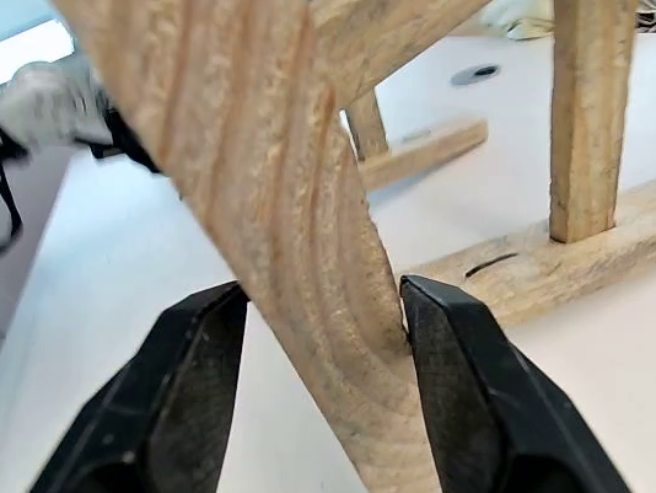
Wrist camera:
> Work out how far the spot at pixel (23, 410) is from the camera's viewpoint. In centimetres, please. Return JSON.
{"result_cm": 24.8}
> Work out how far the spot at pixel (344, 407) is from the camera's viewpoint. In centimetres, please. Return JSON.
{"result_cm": 8.9}
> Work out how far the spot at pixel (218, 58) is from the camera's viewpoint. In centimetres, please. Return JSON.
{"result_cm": 6.6}
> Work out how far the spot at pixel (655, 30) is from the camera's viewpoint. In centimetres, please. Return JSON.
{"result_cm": 42.8}
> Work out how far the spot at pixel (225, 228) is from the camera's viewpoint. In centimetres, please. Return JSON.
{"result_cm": 6.7}
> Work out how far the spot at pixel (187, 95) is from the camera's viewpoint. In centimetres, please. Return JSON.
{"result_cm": 6.4}
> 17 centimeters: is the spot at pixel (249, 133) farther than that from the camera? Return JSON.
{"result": false}
